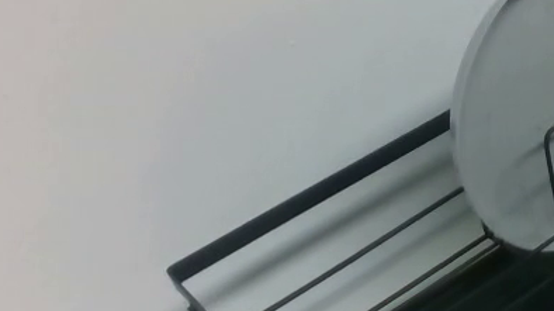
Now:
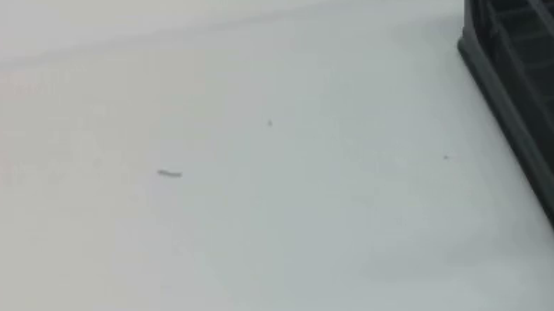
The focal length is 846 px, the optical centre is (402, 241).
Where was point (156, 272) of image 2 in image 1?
out of view
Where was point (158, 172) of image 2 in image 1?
out of view
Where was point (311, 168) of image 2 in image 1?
out of view
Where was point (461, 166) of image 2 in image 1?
out of view
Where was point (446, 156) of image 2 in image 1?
out of view
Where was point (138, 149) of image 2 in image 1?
out of view
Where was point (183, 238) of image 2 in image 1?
out of view
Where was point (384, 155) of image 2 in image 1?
out of view
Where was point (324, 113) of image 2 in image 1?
out of view
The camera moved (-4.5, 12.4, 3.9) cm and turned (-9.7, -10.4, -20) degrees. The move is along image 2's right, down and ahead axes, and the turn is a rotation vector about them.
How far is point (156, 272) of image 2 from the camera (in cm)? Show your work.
Same point in image 1: out of view, so can't triangulate
Depth ≈ 37.8 cm
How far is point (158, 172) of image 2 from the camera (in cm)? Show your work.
Same point in image 1: out of view, so can't triangulate
Depth ≈ 43.4 cm
